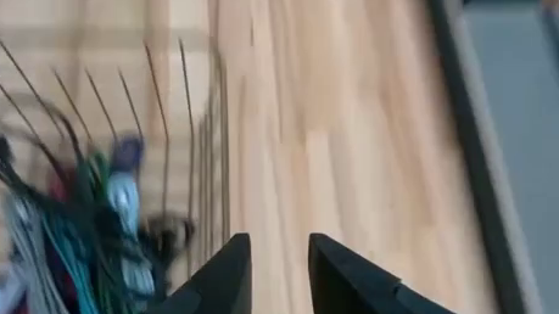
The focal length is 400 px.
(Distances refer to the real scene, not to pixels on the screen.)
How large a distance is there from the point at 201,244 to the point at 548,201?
139.4 cm

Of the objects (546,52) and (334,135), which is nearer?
(334,135)

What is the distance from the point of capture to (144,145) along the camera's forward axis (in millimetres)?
383

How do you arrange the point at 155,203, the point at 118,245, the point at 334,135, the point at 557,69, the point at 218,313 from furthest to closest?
the point at 557,69 → the point at 334,135 → the point at 155,203 → the point at 118,245 → the point at 218,313

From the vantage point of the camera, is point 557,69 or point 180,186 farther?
point 557,69

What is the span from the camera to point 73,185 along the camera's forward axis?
0.32 meters

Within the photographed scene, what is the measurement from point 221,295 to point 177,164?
1.070 feet

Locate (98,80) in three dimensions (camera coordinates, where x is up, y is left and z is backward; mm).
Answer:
(79, 190, -403)

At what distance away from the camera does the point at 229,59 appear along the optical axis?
1.417 feet

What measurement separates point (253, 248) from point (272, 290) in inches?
1.58

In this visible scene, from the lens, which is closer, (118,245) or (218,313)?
(218,313)

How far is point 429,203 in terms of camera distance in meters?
0.40

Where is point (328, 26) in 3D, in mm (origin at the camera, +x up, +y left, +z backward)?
(147, -53, -463)

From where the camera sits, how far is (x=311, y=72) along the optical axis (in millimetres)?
438

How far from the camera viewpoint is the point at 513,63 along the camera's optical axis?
5.147ft

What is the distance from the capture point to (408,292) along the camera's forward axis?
0.07 metres

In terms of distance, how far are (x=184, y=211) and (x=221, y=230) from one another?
0.04 m

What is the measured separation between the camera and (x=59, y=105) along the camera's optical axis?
0.39 m

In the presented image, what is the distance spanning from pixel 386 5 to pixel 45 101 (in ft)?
1.29

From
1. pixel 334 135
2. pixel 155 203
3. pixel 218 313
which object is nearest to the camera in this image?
pixel 218 313

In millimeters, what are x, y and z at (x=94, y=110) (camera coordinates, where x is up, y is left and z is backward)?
(48, 188, -391)

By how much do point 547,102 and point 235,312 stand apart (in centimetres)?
176.2

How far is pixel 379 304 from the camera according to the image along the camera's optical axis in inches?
2.65
